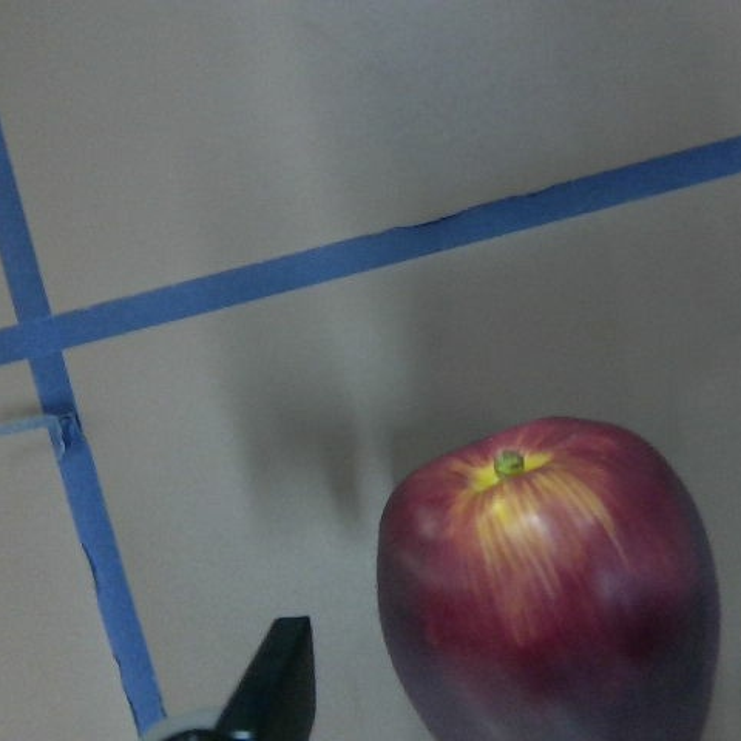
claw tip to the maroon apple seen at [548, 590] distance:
1.1 centimetres
